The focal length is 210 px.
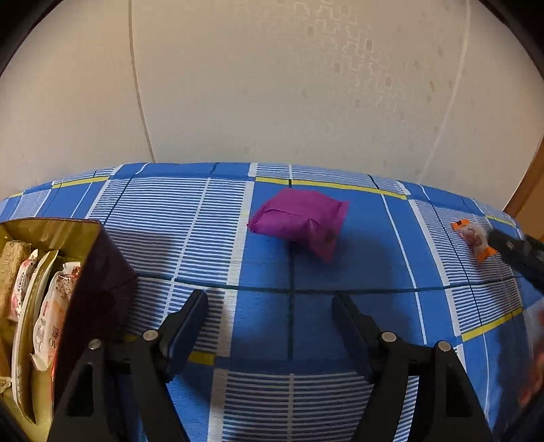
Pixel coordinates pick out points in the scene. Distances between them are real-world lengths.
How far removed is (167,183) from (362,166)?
0.238m

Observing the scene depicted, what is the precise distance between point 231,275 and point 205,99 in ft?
0.629

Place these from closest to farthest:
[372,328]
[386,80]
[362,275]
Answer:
1. [372,328]
2. [362,275]
3. [386,80]

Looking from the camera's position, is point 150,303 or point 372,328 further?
point 150,303

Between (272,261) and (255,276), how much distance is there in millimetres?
16

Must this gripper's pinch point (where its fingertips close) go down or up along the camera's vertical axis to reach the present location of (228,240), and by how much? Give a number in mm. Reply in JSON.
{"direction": "up", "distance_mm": 32}

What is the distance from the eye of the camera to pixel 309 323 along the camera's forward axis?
0.372 feet

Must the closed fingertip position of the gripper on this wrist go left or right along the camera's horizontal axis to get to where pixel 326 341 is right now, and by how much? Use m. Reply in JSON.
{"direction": "right", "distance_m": 0.032}

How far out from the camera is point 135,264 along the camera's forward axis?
13.1cm

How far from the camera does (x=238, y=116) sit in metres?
0.206

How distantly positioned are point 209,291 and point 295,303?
0.054m

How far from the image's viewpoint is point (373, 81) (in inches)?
6.36

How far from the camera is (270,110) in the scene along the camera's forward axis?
0.201 metres

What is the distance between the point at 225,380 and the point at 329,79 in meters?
0.268

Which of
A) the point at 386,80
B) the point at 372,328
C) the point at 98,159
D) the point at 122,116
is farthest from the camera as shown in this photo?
the point at 98,159

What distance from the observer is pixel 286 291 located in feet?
0.414

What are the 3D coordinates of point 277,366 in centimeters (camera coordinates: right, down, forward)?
(0.4, 7.0, 9.7)

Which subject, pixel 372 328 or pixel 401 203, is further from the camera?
pixel 401 203

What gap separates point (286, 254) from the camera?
0.143 meters

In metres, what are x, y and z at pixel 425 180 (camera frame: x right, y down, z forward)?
(0.245, -0.089, 0.255)

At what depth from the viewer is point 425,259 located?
143 millimetres

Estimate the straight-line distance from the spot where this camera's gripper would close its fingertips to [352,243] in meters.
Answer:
0.073

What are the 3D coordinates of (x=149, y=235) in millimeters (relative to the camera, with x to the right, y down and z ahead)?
(-97, -1, 148)

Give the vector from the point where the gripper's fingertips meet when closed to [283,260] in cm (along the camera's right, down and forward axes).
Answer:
(0.9, -1.9, 1.0)

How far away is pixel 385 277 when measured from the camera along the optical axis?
133mm

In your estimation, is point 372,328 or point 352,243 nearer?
point 372,328

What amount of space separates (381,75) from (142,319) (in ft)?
1.015
